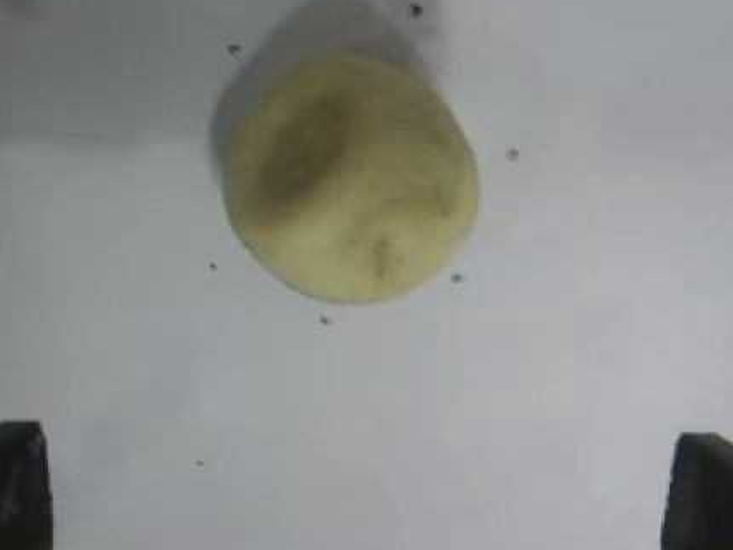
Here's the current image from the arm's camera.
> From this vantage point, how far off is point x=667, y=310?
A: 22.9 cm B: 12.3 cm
A
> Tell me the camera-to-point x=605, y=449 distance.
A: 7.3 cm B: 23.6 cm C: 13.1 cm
B
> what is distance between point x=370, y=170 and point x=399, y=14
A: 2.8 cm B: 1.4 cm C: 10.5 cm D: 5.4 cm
D
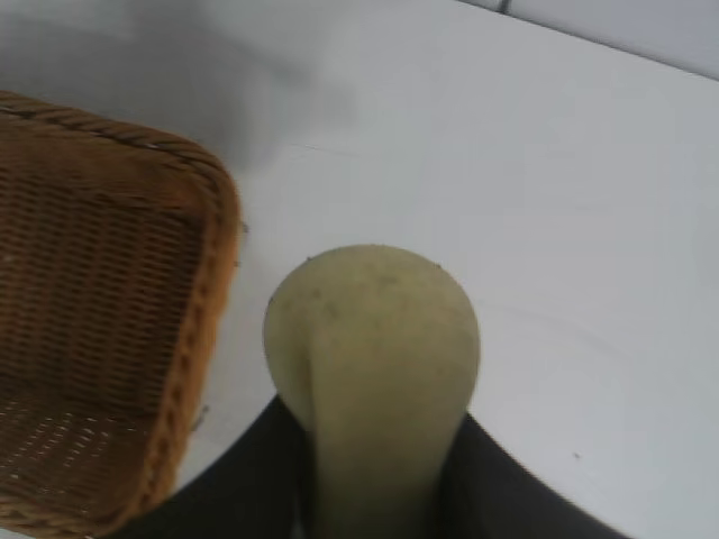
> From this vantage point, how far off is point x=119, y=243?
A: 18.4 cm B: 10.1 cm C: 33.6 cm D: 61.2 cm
C
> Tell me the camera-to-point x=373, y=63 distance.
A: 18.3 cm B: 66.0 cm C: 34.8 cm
C
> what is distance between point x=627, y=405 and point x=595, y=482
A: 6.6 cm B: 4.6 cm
B
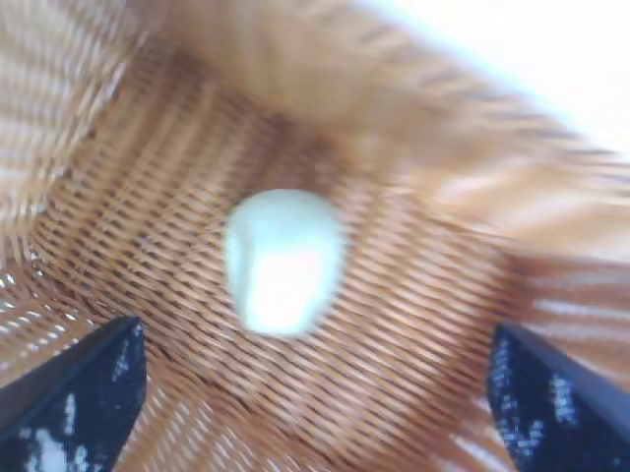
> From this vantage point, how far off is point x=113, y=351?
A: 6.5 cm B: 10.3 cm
B
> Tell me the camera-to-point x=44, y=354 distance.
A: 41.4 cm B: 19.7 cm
B
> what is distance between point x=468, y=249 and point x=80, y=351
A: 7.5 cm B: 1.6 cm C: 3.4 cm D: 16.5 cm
D
